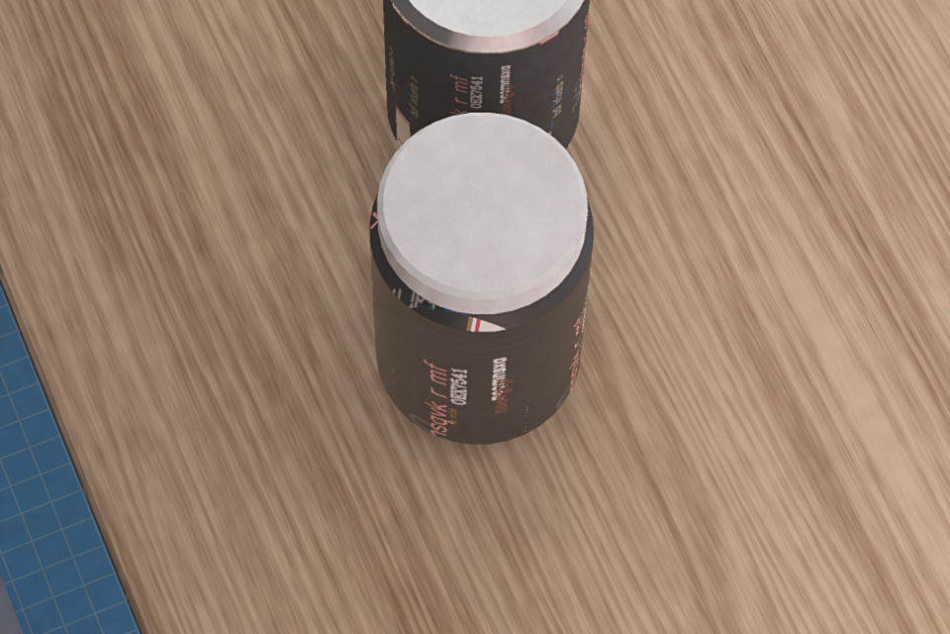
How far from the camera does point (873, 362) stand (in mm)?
1009

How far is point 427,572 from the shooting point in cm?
97.2

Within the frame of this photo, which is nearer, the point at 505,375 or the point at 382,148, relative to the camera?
the point at 505,375

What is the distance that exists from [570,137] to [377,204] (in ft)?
0.518

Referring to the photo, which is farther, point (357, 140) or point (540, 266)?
point (357, 140)

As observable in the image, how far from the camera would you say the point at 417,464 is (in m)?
0.989

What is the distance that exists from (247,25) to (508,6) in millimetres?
159

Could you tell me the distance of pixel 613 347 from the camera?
101.0 cm

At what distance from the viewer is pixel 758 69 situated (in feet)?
3.480

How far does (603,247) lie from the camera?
1027 millimetres

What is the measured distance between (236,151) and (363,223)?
0.190 ft

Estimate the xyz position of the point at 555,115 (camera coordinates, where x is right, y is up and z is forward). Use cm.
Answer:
(3.0, 7.4, 100.2)

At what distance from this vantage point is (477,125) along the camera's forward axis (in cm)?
90.8

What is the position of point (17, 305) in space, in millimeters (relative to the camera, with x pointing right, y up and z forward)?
(-170, 4, 1015)

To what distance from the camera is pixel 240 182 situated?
1037 millimetres

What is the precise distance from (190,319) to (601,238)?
157 millimetres

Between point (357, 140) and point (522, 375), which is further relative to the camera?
point (357, 140)

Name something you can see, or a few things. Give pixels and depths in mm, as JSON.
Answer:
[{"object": "jar", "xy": [480, 276], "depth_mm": 884}]
